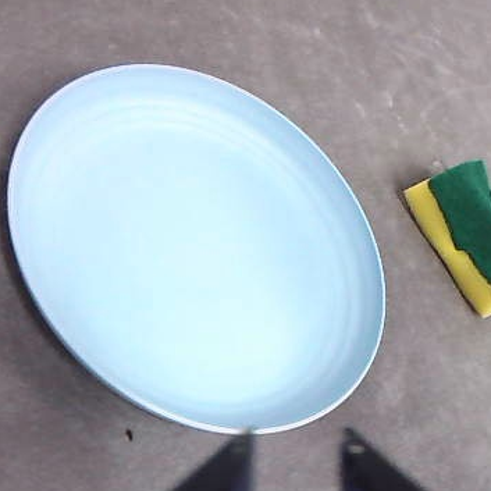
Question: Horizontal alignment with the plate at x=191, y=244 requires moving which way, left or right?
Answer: left

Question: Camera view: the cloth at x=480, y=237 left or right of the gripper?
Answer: right

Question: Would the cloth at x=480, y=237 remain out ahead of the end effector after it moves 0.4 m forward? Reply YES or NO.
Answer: NO

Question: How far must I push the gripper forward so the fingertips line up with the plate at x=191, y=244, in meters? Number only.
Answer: 0.208

